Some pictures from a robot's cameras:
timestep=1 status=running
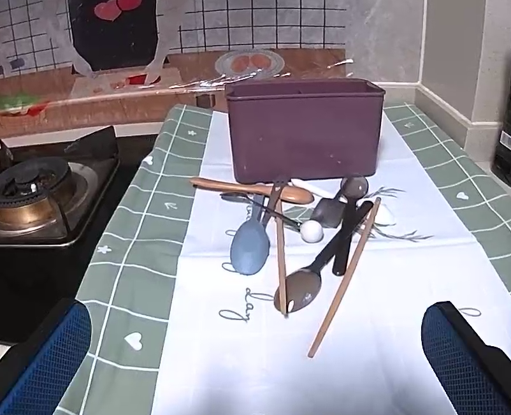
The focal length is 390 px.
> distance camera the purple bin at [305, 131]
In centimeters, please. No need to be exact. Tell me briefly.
Approximately 45 centimetres.
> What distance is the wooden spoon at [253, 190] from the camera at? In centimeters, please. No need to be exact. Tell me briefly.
About 46 centimetres.
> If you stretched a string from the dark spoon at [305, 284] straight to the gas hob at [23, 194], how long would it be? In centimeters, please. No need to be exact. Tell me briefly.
I get 34 centimetres.
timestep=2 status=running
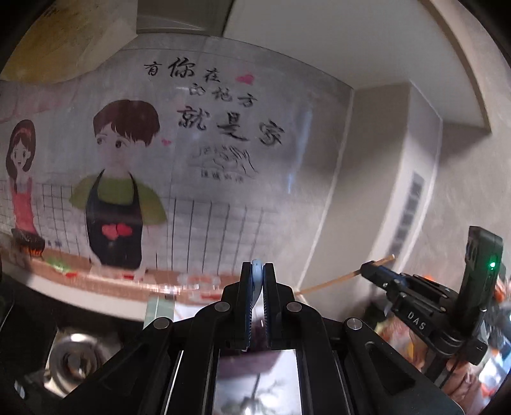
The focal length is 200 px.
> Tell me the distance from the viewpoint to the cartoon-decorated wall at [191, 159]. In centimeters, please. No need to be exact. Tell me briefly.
Around 38 centimetres.
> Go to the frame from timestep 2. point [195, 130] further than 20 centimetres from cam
Yes
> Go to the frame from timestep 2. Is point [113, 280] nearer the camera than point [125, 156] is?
No
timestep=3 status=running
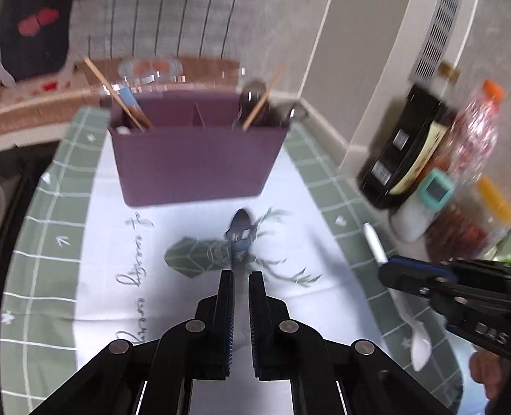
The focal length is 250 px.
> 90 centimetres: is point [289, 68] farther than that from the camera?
No
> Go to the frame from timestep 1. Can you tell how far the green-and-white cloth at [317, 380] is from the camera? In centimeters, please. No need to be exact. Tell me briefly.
25 centimetres.
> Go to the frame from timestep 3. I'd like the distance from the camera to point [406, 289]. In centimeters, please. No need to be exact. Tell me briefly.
14 centimetres, roughly.
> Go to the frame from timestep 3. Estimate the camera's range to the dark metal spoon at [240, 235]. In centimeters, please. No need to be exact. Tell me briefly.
Around 27 centimetres.
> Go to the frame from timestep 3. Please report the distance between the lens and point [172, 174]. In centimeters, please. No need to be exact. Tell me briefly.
About 25 centimetres from the camera.
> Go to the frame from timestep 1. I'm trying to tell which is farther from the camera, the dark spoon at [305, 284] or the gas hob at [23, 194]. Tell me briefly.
It's the gas hob.
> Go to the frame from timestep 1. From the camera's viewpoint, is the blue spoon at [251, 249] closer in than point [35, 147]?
Yes
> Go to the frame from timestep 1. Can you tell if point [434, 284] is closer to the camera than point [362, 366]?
No
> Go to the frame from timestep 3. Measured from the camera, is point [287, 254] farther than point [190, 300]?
Yes
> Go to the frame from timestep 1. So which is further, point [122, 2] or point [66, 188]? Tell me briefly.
That would be point [122, 2].
